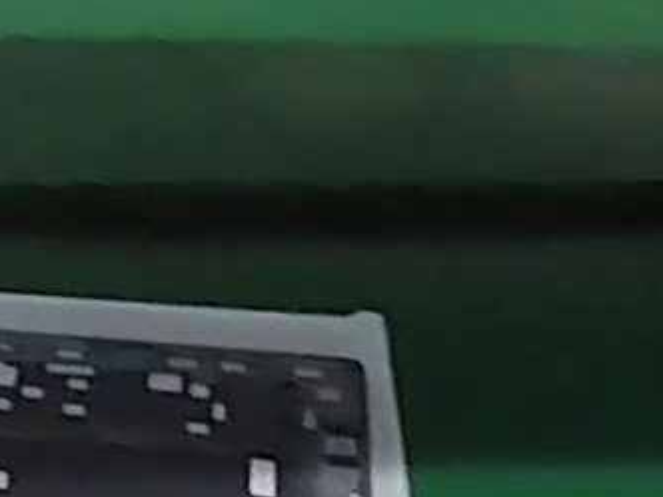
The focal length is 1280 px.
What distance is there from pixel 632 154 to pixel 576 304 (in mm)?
233

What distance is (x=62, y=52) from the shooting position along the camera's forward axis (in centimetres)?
82.5

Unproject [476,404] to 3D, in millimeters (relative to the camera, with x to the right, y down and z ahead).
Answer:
(88, 95, 782)

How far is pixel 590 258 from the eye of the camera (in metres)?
0.784

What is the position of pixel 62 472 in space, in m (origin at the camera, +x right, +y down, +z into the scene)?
(-0.120, 0.100, 0.558)

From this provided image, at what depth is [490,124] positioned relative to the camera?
0.933 m

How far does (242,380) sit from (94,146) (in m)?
0.293

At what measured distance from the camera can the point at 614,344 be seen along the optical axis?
2.554 ft

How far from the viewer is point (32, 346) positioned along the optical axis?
0.612m

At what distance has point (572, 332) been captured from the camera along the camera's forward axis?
2.565ft

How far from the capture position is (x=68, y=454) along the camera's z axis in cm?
56.7

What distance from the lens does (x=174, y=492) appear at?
56.0 cm

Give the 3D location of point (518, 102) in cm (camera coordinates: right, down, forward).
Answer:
(13.3, -10.4, 93.9)

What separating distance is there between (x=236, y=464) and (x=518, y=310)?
267 mm

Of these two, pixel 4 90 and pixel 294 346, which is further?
pixel 4 90

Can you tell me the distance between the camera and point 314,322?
643 millimetres

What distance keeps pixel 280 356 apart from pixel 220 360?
1.17 inches

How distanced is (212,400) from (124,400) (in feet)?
0.137

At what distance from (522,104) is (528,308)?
21.1cm
